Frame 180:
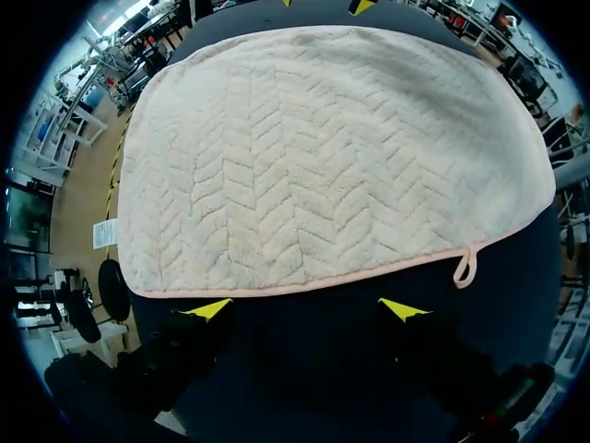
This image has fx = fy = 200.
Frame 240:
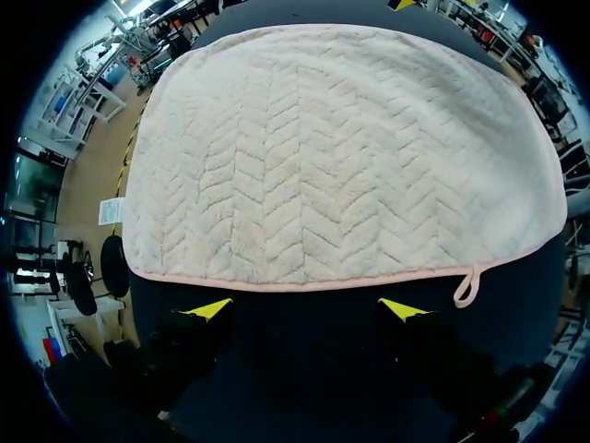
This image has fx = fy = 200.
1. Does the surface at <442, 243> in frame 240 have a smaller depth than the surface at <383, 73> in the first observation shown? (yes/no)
Yes.
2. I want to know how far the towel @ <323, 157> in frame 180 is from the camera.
14 centimetres.
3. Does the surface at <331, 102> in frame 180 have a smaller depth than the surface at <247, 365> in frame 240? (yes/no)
No.
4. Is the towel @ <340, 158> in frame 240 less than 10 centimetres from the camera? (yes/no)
No.
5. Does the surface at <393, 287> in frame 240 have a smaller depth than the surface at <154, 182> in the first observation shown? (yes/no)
Yes.
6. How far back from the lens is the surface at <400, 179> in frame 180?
13 centimetres.
